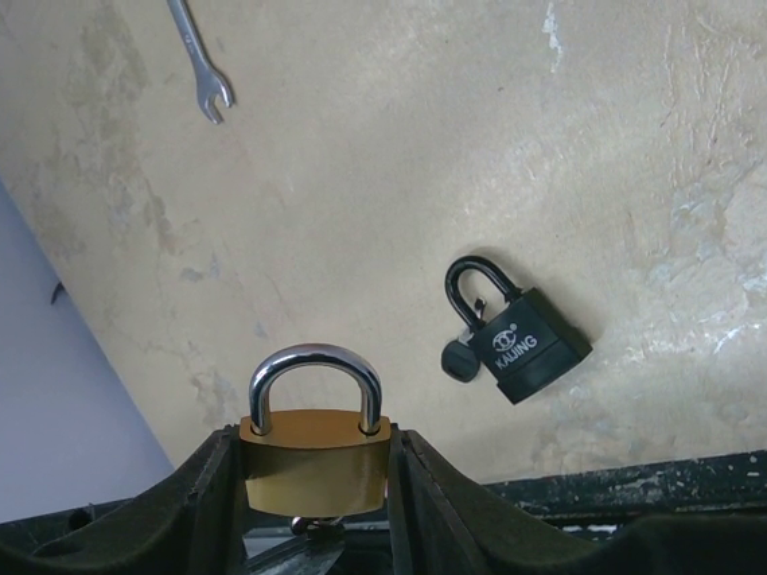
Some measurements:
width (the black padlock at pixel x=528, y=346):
0.051 m
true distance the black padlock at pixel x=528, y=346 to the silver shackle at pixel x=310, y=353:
0.216 m
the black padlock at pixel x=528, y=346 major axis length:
0.085 m
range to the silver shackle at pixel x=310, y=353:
0.141 m
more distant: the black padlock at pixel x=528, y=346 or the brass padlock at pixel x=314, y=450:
The black padlock
